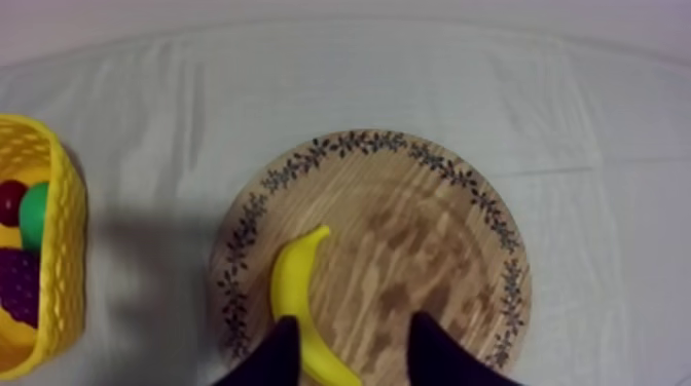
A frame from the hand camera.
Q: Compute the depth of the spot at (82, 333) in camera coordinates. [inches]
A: 13.4 inches
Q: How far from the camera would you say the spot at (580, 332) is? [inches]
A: 16.0 inches
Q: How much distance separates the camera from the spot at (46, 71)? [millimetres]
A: 401 millimetres
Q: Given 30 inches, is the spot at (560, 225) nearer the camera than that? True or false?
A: True
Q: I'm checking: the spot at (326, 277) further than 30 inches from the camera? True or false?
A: False
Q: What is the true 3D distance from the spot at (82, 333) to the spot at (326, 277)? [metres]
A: 0.276 metres
